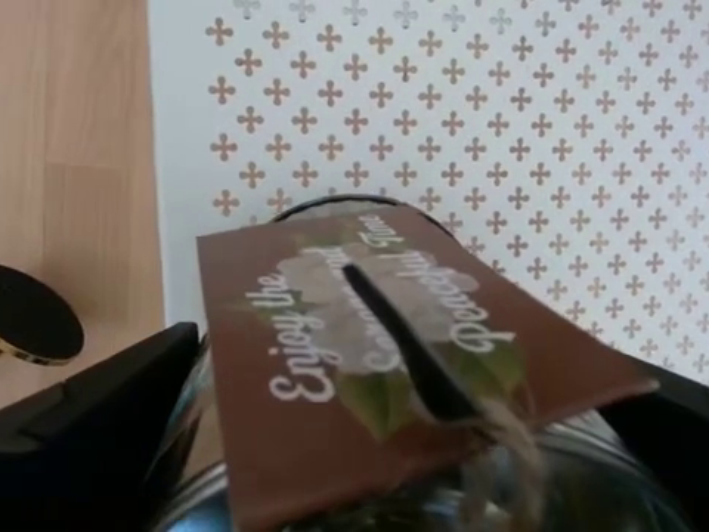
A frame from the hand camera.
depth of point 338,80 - 14.4 centimetres
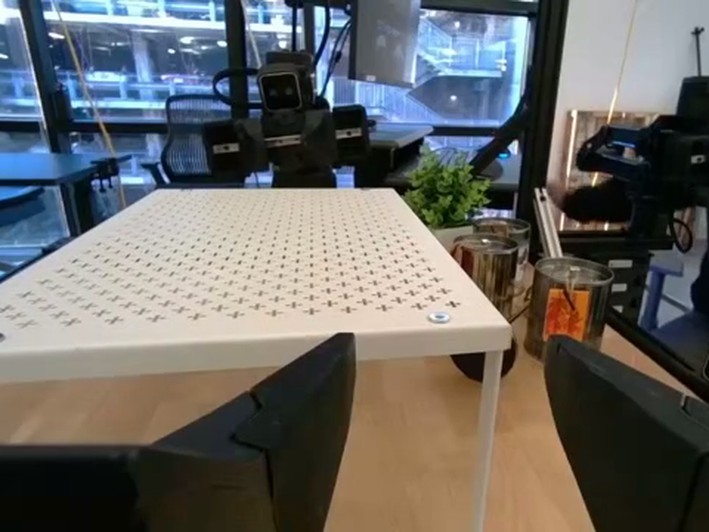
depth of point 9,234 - 311.8 centimetres
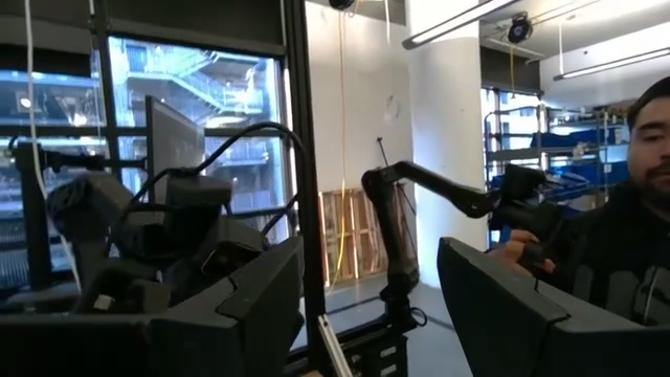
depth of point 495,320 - 7.3 centimetres
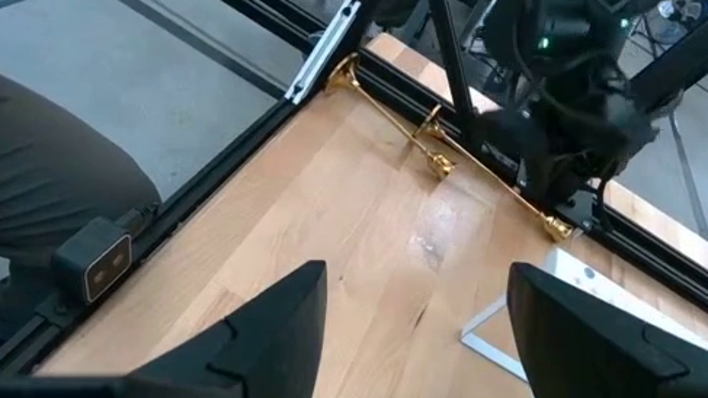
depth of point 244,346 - 6.7 centimetres
